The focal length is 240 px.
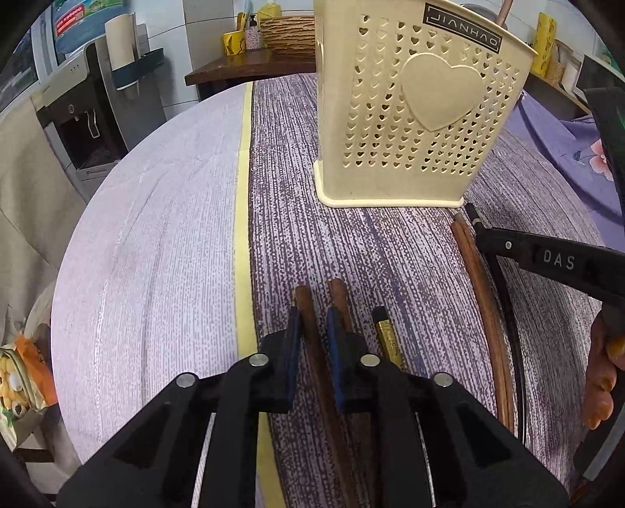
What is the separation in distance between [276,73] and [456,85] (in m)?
0.614

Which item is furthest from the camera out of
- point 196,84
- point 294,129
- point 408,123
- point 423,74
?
point 196,84

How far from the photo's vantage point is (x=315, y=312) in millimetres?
132

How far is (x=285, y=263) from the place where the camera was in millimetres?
149

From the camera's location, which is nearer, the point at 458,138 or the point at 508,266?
the point at 458,138

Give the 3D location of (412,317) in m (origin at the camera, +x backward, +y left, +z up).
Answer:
(-0.130, -0.059, -0.038)

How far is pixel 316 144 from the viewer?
22.6 cm

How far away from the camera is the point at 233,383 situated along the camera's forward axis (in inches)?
2.46

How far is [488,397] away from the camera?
3.81 inches

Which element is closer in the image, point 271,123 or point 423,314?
point 423,314

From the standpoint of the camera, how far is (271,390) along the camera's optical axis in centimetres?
6.6

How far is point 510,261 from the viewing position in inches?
6.00

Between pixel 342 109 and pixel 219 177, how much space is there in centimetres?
13.0

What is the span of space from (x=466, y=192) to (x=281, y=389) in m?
0.233

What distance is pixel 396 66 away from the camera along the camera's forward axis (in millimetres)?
89

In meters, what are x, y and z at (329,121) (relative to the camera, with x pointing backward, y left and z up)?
(-0.122, -0.010, 0.075)

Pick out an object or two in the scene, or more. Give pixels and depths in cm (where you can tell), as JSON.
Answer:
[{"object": "water dispenser", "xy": [86, 113]}, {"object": "brown wooden chopstick", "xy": [302, 299], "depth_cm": 13.5}, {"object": "cream perforated utensil holder", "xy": [410, 113], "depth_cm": 11.5}, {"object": "gold band", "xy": [385, 332]}]

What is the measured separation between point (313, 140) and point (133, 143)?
706 mm
